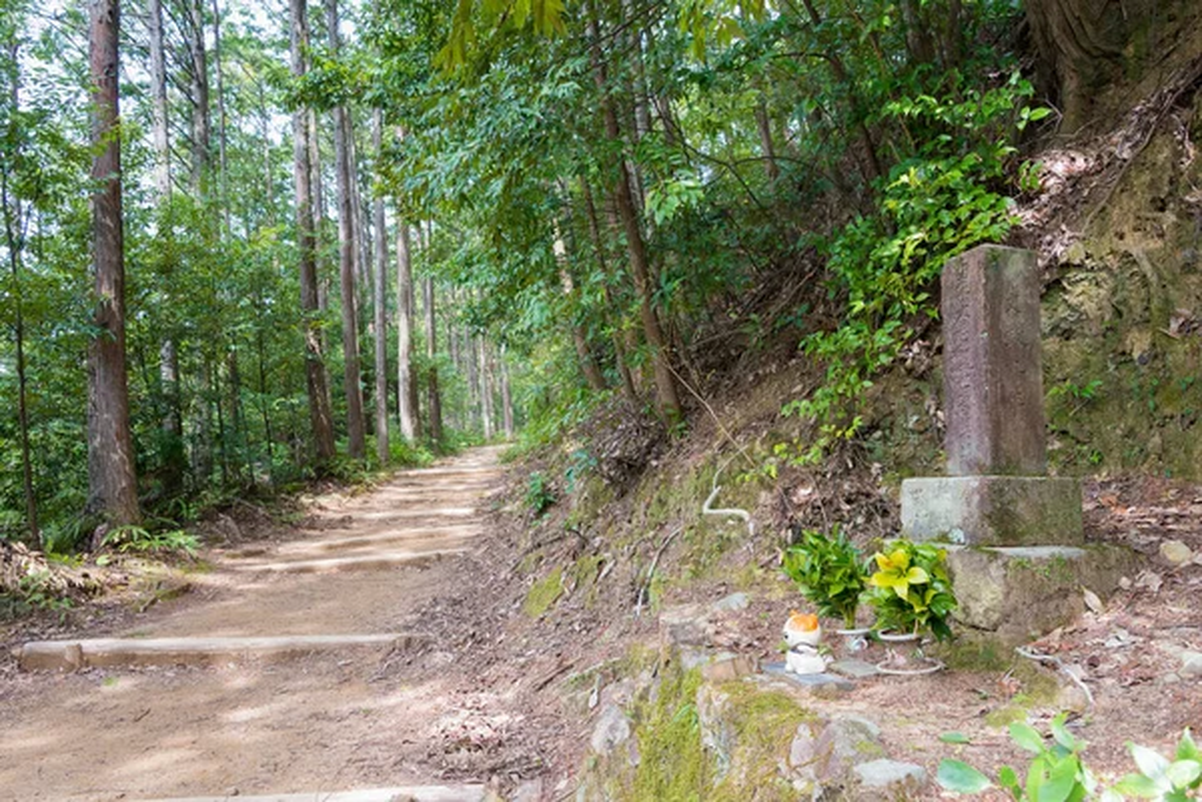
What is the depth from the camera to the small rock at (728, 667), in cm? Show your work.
Edges: (701, 670), (755, 662)
Actual size across the line of sight ~ 19.9 cm
Size in the image = sqrt((755 - 701)**2 + (670 - 662)**2) = 55 px
Focal length ~ 690 px
Distance = focal length * actual size / size in the image = 690 * 19.9 / 55 = 249.7 cm
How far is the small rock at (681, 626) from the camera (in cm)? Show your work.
Edges: (658, 624), (711, 624)
Actual size across the line of sight ~ 24.5 cm
Size in the image = 711 - 658 = 53 px
Distance = focal length * actual size / size in the image = 690 * 24.5 / 53 = 319.0 cm
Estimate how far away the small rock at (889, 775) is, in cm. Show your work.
Edges: (853, 775), (925, 770)
Actual size across the line of sight ~ 16.6 cm
Size in the image = sqrt((925 - 853)**2 + (775 - 770)**2) = 72 px
Distance = focal length * actual size / size in the image = 690 * 16.6 / 72 = 159.1 cm
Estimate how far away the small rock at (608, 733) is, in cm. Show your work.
Edges: (608, 706), (608, 753)
Actual size across the line of sight ~ 22.0 cm
Size in the image = 753 - 706 = 47 px
Distance = focal length * actual size / size in the image = 690 * 22.0 / 47 = 323.0 cm
